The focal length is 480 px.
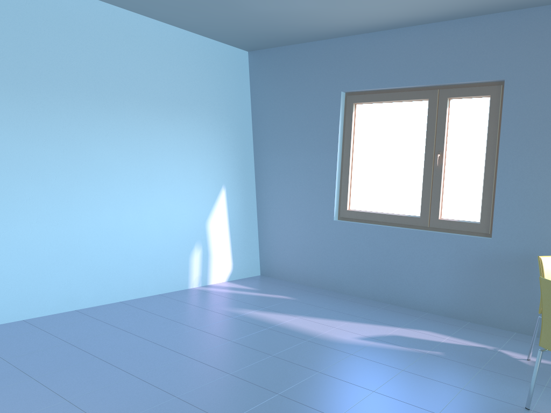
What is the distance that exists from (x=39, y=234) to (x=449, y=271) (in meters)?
3.27

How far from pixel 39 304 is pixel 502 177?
368 centimetres

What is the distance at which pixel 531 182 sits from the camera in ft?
12.0

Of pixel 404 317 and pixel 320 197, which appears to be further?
pixel 320 197

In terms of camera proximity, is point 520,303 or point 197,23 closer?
point 520,303

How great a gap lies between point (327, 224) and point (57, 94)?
2679 millimetres

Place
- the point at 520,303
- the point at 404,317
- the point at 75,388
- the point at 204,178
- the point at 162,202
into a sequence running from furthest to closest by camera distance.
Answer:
1. the point at 204,178
2. the point at 162,202
3. the point at 404,317
4. the point at 520,303
5. the point at 75,388

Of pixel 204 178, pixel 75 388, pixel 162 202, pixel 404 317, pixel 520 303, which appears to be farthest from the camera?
pixel 204 178

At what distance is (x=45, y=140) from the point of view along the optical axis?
352 centimetres

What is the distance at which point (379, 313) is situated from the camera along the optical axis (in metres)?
4.09

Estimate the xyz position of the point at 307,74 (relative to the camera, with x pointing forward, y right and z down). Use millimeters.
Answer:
(4891, 328, -1354)

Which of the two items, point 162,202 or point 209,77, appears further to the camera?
point 209,77

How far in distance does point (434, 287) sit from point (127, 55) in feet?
10.9

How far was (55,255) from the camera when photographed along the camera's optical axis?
360 cm

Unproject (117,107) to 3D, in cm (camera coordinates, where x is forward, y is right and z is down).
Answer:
(402, -133, -83)

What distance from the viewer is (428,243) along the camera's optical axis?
13.6 ft

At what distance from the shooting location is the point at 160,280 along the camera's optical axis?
434 cm

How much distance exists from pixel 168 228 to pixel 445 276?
2.48m

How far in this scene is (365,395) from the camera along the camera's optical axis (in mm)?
2539

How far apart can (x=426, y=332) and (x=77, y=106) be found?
3.22 metres

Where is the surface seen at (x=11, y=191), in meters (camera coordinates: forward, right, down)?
(3.33, -1.85, -0.10)

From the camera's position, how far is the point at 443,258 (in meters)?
4.08

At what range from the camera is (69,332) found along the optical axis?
3267mm
